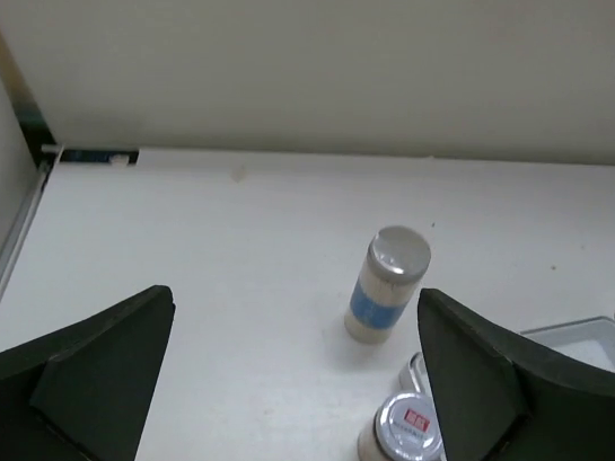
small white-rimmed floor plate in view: NO
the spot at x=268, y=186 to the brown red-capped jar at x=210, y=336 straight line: Can't see any brown red-capped jar
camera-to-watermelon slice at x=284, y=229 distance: Watermelon slice not visible
